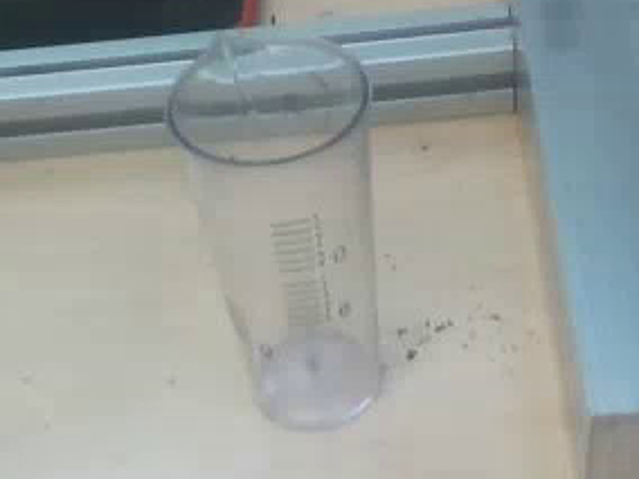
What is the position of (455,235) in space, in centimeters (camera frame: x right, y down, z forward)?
(4.6, -0.2, 46.3)

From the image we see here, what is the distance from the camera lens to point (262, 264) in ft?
1.171

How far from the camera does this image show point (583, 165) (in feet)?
1.337

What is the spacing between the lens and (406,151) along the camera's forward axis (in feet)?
1.628

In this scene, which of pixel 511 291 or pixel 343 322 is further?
pixel 511 291

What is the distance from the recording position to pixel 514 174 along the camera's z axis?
0.481m

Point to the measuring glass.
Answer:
(275,235)

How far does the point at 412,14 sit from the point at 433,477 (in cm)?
19.1

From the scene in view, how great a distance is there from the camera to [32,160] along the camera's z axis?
20.23 inches

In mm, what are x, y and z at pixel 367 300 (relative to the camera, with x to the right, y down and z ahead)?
(14, 17, 388)

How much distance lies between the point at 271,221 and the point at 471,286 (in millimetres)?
119

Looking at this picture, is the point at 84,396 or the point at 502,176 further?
the point at 502,176

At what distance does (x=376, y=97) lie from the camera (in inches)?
19.75

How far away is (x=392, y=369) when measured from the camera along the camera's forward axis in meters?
0.422

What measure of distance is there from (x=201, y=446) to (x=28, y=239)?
11.8 centimetres

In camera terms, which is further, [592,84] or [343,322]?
[592,84]

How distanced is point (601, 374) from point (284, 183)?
0.096 metres

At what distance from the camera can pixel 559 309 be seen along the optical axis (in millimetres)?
390
